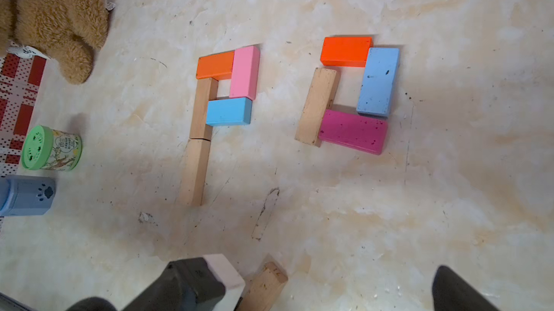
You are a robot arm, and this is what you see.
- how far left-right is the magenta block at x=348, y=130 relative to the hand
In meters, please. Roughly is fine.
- 0.04 m right
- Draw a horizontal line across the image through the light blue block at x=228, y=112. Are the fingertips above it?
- no
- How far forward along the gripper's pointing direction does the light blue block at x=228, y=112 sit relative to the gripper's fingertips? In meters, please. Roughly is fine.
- roughly 0.23 m
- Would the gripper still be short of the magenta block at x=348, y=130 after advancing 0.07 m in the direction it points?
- yes
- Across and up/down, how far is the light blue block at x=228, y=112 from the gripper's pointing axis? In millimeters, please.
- 89 mm left, 21 mm down
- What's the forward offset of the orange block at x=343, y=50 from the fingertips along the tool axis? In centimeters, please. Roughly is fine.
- roughly 21 cm
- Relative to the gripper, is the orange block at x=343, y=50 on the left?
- no
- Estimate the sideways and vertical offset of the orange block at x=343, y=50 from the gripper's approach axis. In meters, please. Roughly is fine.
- 0.04 m right, 0.05 m up
